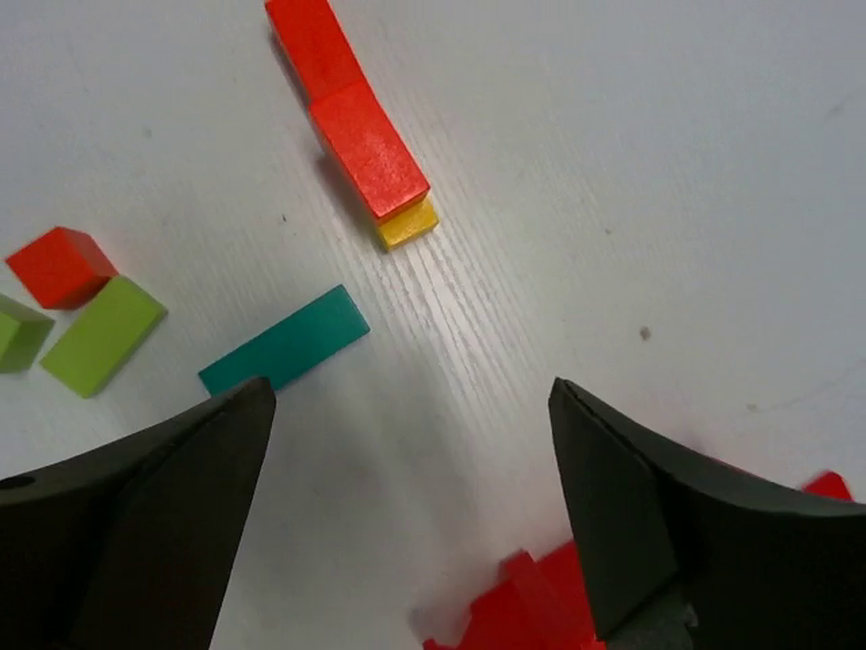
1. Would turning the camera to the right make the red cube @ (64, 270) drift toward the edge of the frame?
Yes
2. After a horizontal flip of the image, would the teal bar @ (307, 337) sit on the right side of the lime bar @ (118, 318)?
No
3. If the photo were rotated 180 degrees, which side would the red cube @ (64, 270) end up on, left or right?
Right
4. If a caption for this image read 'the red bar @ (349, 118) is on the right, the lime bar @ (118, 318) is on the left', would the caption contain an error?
No
